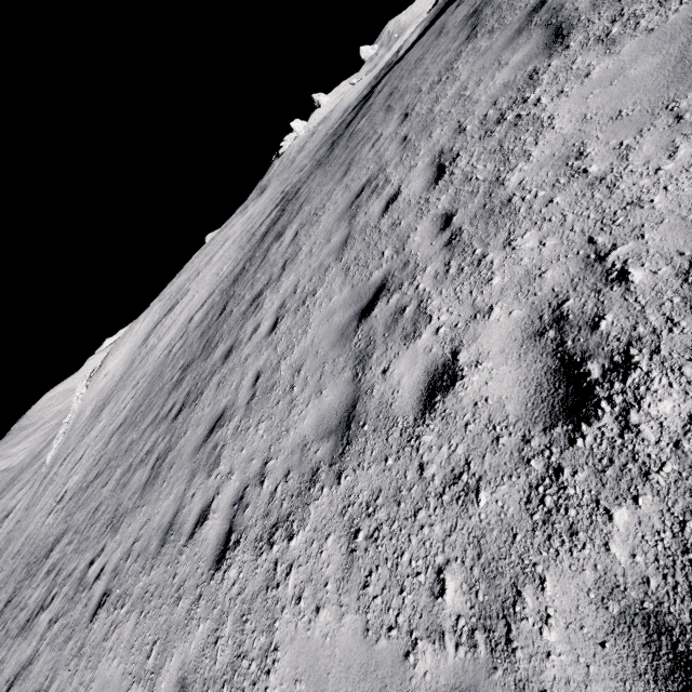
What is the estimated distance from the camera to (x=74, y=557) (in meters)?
9.18

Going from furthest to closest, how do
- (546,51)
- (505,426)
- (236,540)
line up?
(546,51) → (236,540) → (505,426)

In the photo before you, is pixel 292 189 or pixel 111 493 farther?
pixel 292 189

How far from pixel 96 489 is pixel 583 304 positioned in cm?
1459

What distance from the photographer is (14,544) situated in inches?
790

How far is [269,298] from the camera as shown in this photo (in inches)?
336

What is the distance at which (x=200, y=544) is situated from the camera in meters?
4.63

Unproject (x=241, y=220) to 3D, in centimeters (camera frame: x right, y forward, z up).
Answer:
(-1044, 3462, 1261)

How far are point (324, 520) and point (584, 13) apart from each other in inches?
272

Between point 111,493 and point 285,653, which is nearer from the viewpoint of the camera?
point 285,653

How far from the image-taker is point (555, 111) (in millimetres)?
3859

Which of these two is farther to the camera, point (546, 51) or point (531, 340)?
point (546, 51)

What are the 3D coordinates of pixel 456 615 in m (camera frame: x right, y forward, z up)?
(0.65, 2.02, -1.58)

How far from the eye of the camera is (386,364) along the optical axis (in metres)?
3.72

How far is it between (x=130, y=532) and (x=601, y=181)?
30.2 feet

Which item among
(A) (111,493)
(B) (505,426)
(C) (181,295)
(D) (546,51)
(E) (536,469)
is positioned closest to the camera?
(E) (536,469)

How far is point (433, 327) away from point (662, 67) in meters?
3.00

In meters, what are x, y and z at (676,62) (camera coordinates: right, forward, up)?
(2.84, 2.97, 2.44)

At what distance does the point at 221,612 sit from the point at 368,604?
2.05 m

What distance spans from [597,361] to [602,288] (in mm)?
584

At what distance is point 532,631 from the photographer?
1.75 meters

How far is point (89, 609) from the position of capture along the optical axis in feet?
20.9

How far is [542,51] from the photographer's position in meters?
4.81
